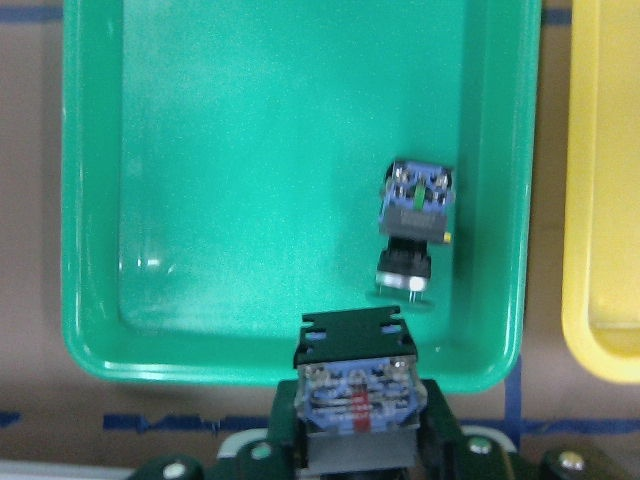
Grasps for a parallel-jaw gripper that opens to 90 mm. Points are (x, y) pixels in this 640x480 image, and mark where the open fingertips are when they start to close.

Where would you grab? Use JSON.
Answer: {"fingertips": [[357, 227], [461, 243]]}

